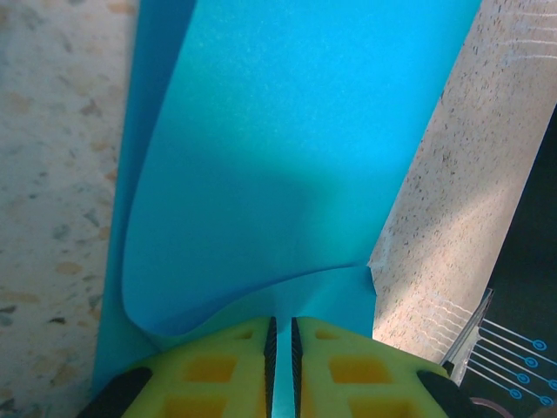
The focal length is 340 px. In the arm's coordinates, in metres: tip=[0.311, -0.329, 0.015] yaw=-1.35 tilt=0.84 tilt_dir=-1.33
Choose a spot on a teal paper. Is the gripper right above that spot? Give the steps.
Teal paper: pixel (277, 121)
Spot straight below the gripper: (275, 327)
Error right in the picture ~ 0.002 m
Error up in the picture ~ 0.057 m
Picture right, in the arm's axes = (cos(yaw), sin(yaw)) = (cos(-1.35), sin(-1.35)) = (0.219, -0.976)
Picture up, in the arm's axes = (-sin(yaw), cos(yaw)) = (0.976, 0.219)
Move = error right * picture right + error up * picture up = 0.002 * (0.219, -0.976) + 0.057 * (0.976, 0.219) = (0.056, 0.011) m
New position = tip + move = (0.311, -0.329) + (0.056, 0.011) = (0.367, -0.318) m
Distance to move = sqrt(0.056**2 + 0.011**2) = 0.057 m
Lined up (within 0.02 m)? 0.057 >= 0.02, so no
